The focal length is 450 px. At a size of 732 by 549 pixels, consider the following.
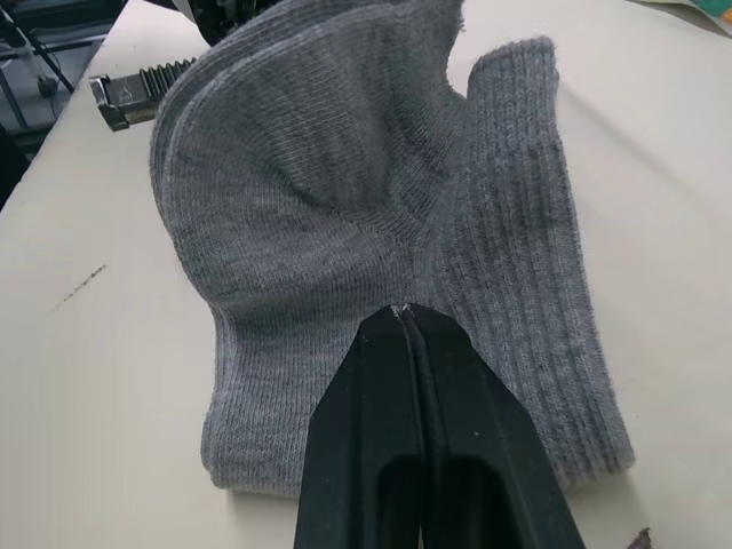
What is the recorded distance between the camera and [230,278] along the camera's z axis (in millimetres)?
100

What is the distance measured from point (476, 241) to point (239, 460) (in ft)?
0.221

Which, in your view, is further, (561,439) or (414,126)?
(414,126)

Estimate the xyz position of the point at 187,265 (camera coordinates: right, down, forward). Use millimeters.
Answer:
(-40, -1, 99)

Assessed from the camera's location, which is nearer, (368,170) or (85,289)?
(368,170)

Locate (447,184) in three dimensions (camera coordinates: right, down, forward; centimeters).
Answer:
(2.0, -2.1, 10.8)

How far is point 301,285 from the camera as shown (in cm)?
10.6

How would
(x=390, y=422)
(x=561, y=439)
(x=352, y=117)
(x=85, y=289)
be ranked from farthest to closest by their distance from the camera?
(x=85, y=289), (x=352, y=117), (x=561, y=439), (x=390, y=422)

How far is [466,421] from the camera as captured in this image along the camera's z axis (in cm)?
6.1

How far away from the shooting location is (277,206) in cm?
10.4

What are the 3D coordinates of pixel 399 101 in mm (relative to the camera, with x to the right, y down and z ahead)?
(8, -43, 111)

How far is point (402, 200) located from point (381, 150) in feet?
0.045

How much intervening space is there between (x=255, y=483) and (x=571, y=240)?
0.082m

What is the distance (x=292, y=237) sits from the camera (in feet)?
0.351

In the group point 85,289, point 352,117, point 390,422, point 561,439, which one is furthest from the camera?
point 85,289

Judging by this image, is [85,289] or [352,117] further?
[85,289]

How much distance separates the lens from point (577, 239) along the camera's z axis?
90mm

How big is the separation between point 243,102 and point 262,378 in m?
0.060

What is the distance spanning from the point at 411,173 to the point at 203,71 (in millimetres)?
55

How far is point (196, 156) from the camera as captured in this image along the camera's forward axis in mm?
91

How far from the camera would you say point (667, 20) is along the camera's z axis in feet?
0.911

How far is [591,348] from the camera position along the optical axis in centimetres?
8.5
